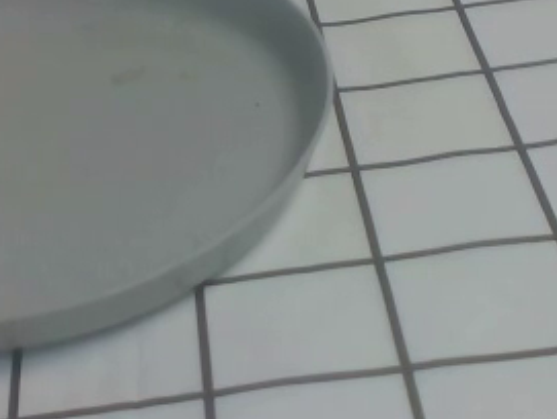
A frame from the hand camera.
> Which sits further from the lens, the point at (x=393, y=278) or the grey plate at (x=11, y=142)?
The grey plate at (x=11, y=142)
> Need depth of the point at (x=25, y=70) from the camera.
About 42.0 centimetres
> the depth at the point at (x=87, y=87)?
About 40.9 centimetres
